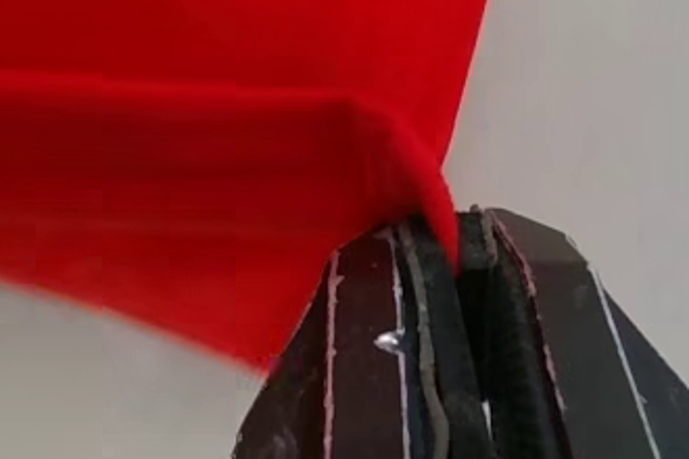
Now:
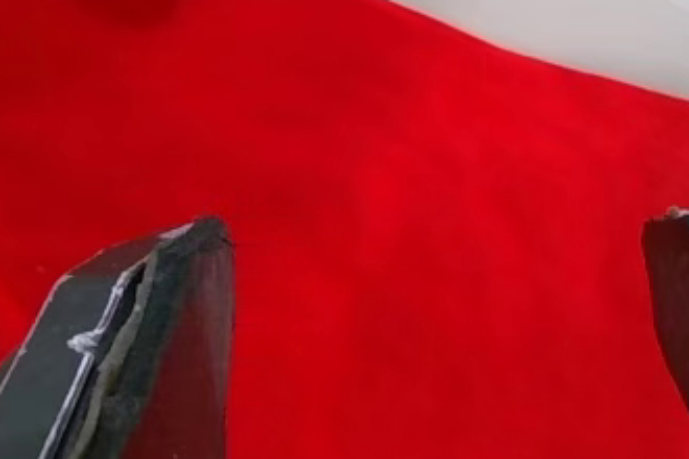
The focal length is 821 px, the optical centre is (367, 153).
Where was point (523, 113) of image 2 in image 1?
out of view
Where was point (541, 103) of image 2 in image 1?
out of view
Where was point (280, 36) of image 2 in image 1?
out of view
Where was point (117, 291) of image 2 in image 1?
on the gripper
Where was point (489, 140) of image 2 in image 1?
out of view
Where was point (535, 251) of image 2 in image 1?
out of view
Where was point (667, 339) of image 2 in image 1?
on the gripper
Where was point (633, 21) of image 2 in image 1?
out of view
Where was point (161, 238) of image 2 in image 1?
on the gripper
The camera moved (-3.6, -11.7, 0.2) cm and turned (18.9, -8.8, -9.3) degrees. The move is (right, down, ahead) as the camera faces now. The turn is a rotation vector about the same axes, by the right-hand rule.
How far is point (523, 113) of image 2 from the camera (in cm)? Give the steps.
Same point in image 1: out of view, so can't triangulate
Depth by eye ≈ 18.3 cm
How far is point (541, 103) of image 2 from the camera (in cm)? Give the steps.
Same point in image 1: out of view, so can't triangulate
Depth by eye ≈ 18.5 cm
